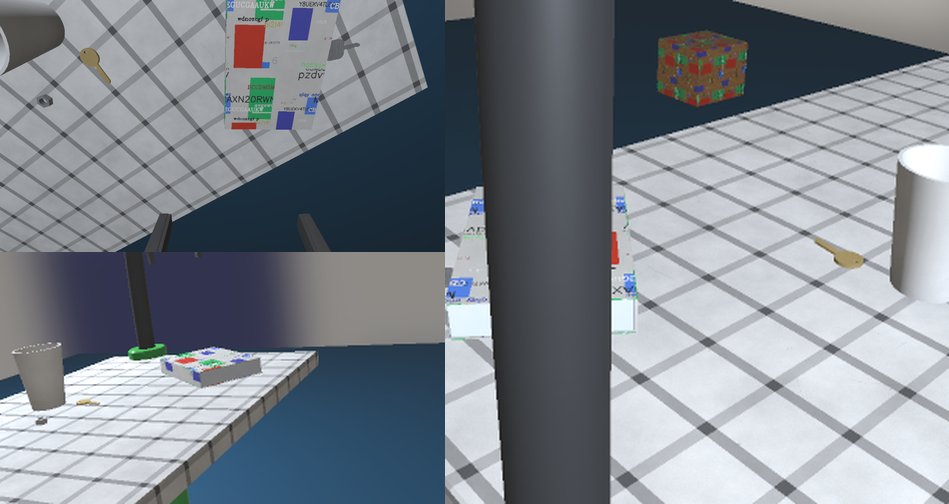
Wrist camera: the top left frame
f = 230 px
[INFO] the cup distance from fingertips: 25.8 centimetres
[INFO] hand move to the nut: 26.5 centimetres to the left, then 0.9 centimetres up, then 21.1 centimetres forward
[INFO] the key located at column 339, row 49 relative offset (hand frame): 14.6 centimetres to the right, then 8.1 centimetres up, then 20.4 centimetres forward
